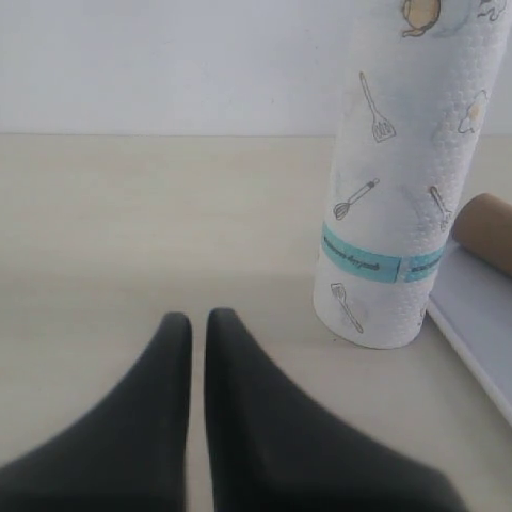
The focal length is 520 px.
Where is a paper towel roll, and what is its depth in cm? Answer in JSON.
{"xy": [404, 191], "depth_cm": 30.2}
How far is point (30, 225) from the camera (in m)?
0.478
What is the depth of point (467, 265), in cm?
44.0
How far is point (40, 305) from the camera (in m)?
0.386
